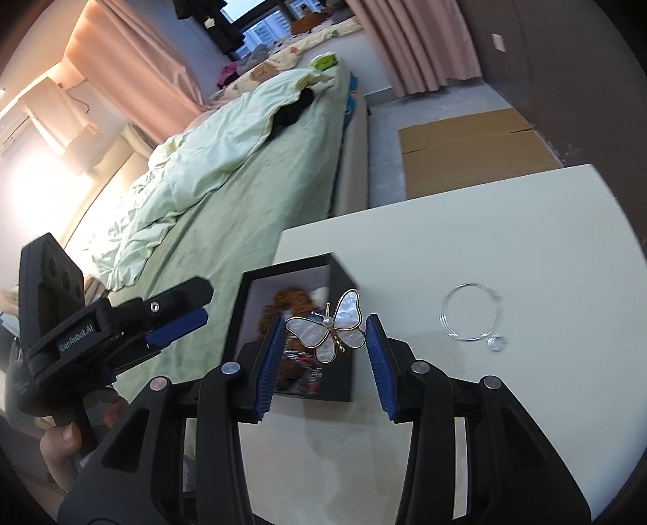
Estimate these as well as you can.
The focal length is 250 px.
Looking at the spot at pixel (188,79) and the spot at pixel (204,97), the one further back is the spot at pixel (204,97).
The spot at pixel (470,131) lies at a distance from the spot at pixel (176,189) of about 125.5 centimetres.
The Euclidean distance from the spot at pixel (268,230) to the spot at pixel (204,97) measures 187.6 centimetres.
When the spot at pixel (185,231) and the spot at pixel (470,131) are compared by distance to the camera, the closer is the spot at pixel (185,231).
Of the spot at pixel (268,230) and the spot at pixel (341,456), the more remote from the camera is the spot at pixel (268,230).
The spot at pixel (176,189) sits 67.5 centimetres from the camera.
